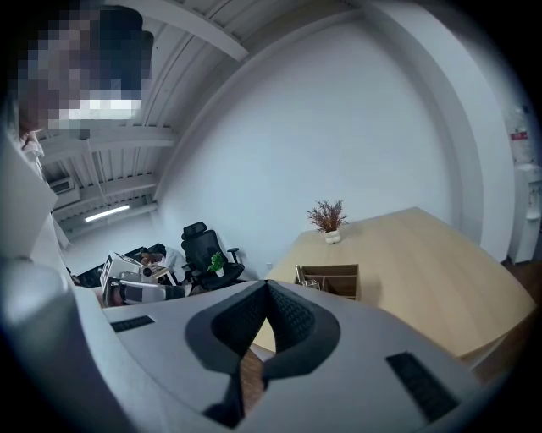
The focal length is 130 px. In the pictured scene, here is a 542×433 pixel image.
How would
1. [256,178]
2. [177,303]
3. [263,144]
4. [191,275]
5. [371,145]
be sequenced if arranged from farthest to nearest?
[191,275] > [256,178] > [263,144] > [371,145] > [177,303]

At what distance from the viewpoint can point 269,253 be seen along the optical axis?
144.3cm

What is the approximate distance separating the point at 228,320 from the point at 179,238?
3480 millimetres

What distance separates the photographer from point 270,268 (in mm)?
1517

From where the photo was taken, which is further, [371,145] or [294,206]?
[294,206]

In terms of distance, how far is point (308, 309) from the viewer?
66 millimetres

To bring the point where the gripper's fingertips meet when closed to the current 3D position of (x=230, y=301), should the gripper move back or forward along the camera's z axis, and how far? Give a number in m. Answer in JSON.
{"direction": "back", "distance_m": 0.035}

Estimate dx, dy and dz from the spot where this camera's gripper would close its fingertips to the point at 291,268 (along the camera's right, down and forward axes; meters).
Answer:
(0.114, 0.222, 0.533)

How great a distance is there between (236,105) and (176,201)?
2135 mm

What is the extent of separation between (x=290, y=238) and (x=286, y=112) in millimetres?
1157

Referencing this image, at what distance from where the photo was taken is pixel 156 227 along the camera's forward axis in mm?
3529

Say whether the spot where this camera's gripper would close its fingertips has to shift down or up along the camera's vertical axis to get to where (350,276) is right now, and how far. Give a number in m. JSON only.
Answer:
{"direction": "down", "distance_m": 0.109}

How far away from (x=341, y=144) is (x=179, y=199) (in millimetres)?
2636

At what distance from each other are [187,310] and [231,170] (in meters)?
1.471

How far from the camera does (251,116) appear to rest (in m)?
1.043

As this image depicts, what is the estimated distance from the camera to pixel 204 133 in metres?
1.394

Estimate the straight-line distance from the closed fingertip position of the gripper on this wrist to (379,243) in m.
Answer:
0.678

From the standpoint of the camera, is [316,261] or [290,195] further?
[290,195]

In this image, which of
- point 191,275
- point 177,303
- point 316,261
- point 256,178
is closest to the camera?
point 177,303

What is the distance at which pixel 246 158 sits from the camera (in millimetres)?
1218

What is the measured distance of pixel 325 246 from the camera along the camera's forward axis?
0.728m

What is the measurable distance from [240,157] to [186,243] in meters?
1.292

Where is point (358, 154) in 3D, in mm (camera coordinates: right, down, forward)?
(619, -440, 754)

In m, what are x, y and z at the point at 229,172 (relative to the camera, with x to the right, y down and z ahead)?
(-0.482, -0.495, 1.382)

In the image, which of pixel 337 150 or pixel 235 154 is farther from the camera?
pixel 235 154

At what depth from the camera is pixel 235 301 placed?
0.071 metres

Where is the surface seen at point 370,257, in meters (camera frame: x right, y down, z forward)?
(0.430, 0.179, 0.460)
